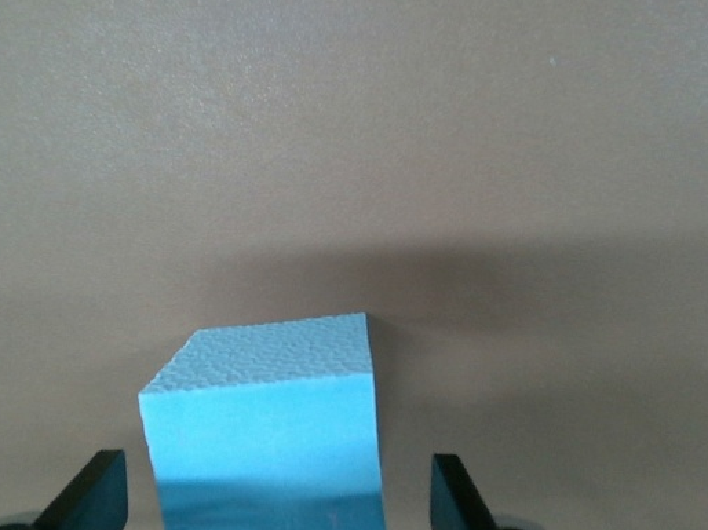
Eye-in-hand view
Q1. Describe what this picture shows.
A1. A light blue block with a textured top sits on a plain brownish-grey surface, with the dark tips of a gripper on either side of it at the bottom of the view.

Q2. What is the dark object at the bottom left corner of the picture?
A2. It is one of the gripper's fingers.

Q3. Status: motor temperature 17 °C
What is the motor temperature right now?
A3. The motor temperature is 17 °C.

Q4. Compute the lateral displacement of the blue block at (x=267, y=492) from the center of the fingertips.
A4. Roughly 0.2 cm left.

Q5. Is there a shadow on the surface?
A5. Yes, there is.

